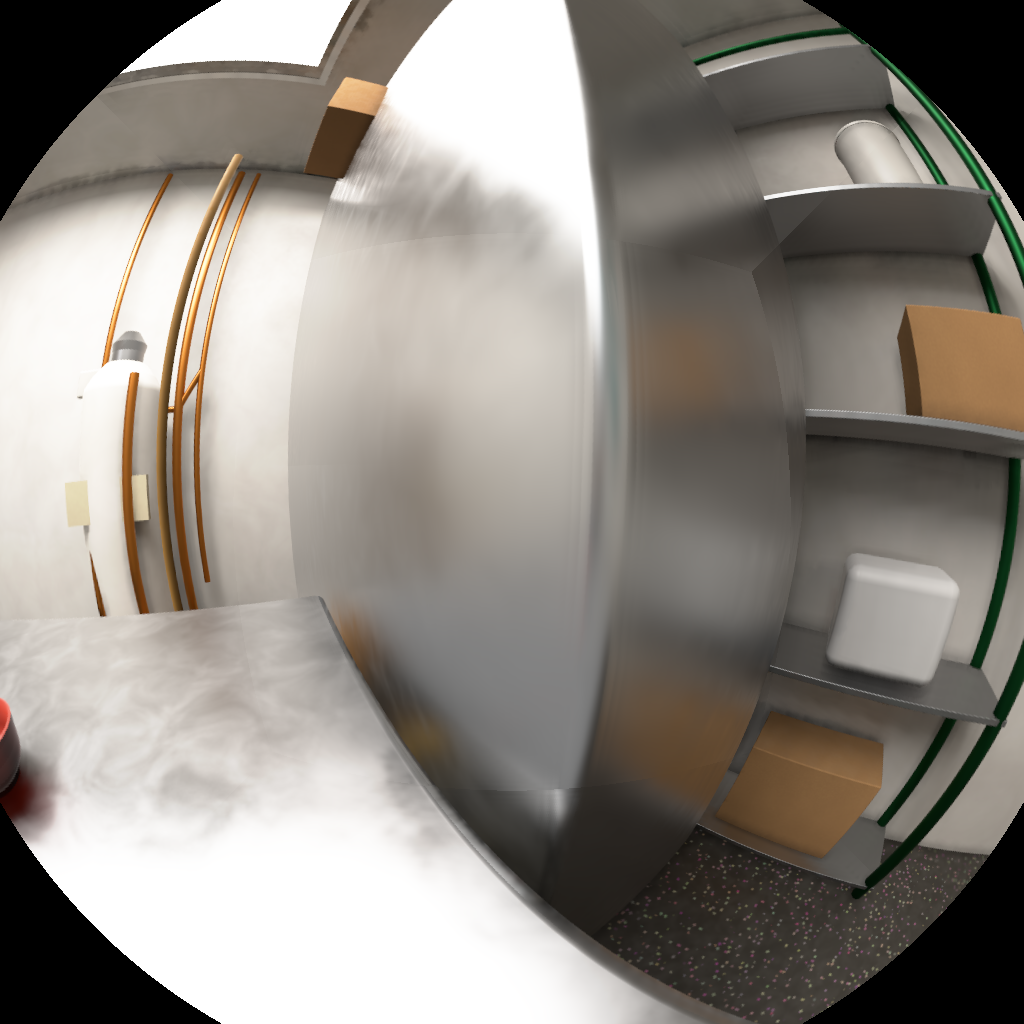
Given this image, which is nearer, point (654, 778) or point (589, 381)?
point (589, 381)

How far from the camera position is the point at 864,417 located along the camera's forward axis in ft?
1.24

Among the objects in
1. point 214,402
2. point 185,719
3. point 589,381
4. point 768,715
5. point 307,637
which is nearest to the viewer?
point 589,381

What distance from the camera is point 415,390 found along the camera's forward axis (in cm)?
18.8

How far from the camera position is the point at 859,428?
446 millimetres

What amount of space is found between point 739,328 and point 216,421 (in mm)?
2143

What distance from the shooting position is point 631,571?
4.05 inches

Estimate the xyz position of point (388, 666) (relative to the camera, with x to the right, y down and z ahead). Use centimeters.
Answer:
(-10.8, 13.5, 27.7)

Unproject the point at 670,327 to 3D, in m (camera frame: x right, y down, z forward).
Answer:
(0.057, -0.066, 0.106)

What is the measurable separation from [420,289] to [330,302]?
477 mm

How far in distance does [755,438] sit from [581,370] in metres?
0.17

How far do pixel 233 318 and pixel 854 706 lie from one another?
118.69 inches

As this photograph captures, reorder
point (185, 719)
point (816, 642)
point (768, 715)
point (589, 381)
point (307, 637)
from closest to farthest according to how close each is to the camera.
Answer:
1. point (589, 381)
2. point (185, 719)
3. point (307, 637)
4. point (816, 642)
5. point (768, 715)

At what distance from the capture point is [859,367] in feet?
1.64

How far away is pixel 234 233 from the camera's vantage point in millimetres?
1092

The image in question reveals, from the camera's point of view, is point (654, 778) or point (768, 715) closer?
point (654, 778)

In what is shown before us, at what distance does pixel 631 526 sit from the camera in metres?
0.10

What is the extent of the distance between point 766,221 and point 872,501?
64.4 centimetres

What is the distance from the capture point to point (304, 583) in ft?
3.45

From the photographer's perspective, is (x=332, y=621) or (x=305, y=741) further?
(x=332, y=621)

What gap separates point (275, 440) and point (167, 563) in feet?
3.91

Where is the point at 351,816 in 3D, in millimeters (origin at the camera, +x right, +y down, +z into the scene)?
(-86, 163, 126)

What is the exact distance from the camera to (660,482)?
0.11 metres
